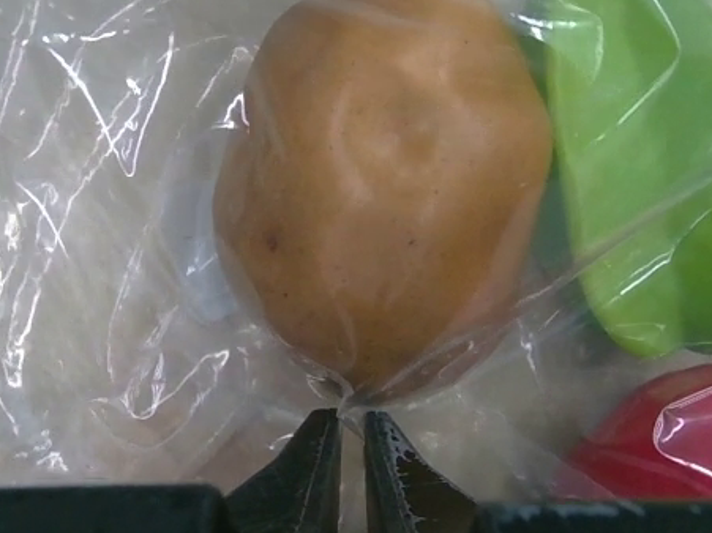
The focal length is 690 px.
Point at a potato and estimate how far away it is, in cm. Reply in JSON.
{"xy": [381, 183], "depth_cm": 11.8}
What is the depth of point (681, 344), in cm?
14.4
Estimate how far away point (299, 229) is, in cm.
12.2
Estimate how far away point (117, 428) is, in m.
0.175
